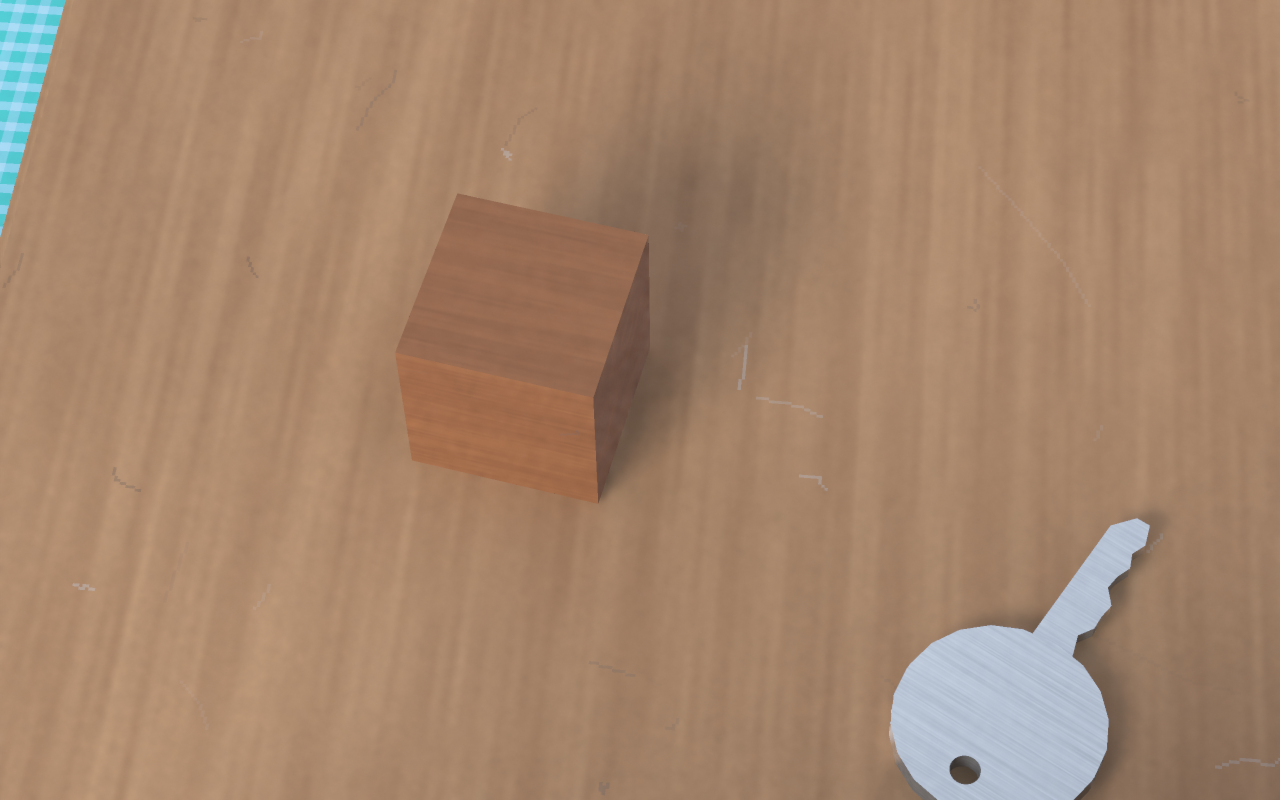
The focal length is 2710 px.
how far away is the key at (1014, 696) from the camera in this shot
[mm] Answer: It's 348 mm away.
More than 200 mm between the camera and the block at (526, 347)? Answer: Yep.
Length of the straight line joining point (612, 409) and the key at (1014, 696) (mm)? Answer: roughly 65 mm
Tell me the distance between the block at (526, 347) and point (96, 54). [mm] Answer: About 103 mm.
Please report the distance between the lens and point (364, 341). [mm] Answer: It's about 383 mm away.
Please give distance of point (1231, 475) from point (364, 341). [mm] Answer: I get 122 mm.
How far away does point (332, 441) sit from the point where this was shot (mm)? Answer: Somewhere near 374 mm.
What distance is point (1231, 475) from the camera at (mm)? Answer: 369 mm.
